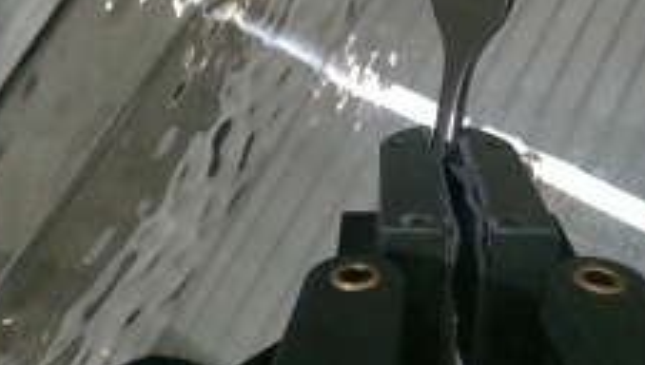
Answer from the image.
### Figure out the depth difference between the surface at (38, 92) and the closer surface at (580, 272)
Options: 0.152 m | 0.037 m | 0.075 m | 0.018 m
0.075 m

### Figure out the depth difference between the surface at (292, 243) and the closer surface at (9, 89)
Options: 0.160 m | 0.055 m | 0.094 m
0.055 m

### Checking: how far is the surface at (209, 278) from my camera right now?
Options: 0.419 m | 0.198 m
0.198 m

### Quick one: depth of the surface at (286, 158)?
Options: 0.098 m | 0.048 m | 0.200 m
0.200 m

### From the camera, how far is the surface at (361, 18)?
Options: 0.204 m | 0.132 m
0.204 m

